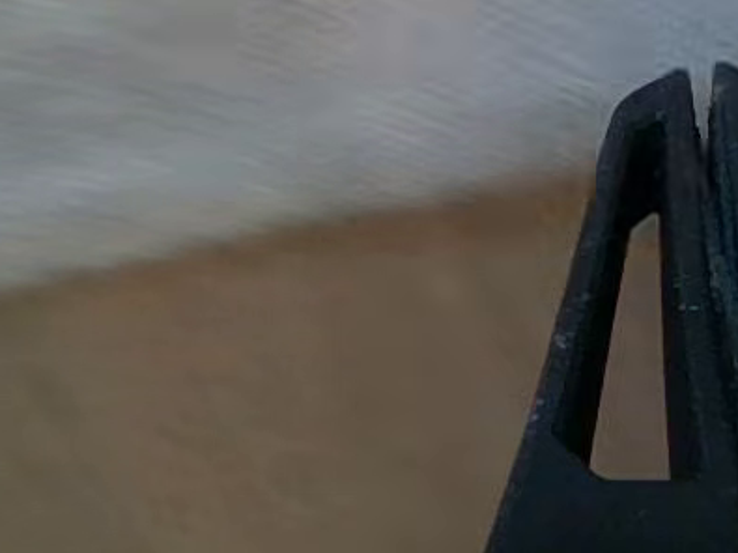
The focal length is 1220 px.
From the surface at (10, 85), how far is the surface at (737, 25) (centimetres)? -> approx. 20.8 cm
The surface at (279, 428) closer than 100 cm to the lens? Return a boolean. -> true
Where along the depth axis is the surface at (10, 85), counting from the camera (centimetres)? -> approx. 35.7 cm
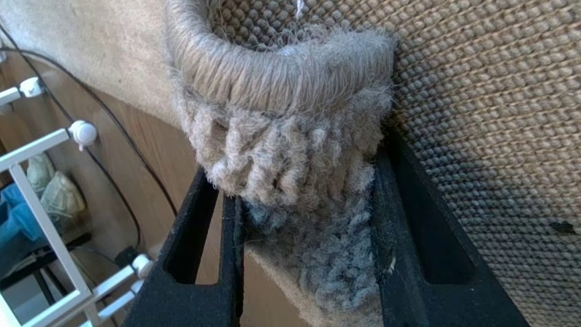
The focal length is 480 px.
From the surface at (140, 24), how far is the surface at (136, 138) (centimetres)? -> approx. 28.5 cm
The surface at (140, 24) closer than 36 cm to the lens? Return a boolean. -> false
Where along the depth axis is the surface at (36, 112), counting from the camera (centimetres)? -> approx. 126.5 cm
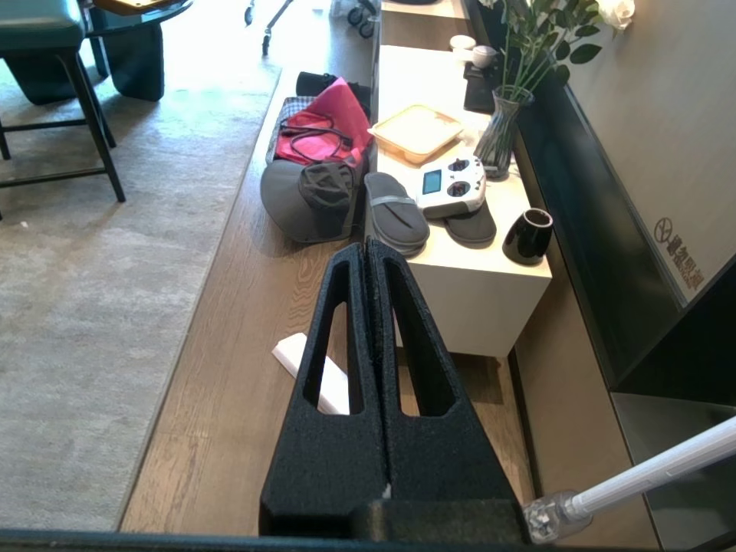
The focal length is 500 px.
From the surface at (568, 142), how far is the surface at (429, 30) (centimetres)? -> approx. 104.1 cm
The surface at (568, 142) closer than 200 cm to the lens? Return a boolean. -> true
Where along the depth axis is the surface at (429, 30), counting from the camera (centimetres)? -> approx. 197.6 cm
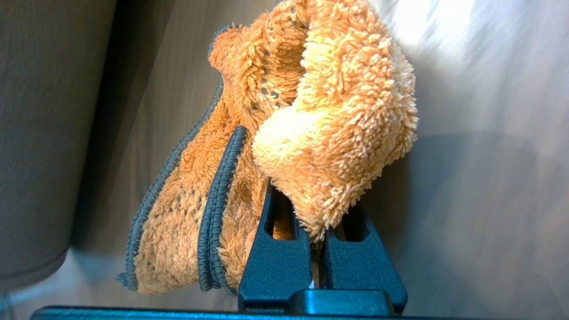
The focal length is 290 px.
From the surface at (567, 166), how far is the surface at (454, 93) (centimetres)? -> approx. 4.6 cm
The surface at (455, 86) closer than 22 cm to the lens? Return a boolean. -> true
Where along the depth axis is the surface at (567, 166), counting from the camera (centimetres)? -> approx. 10.0 cm
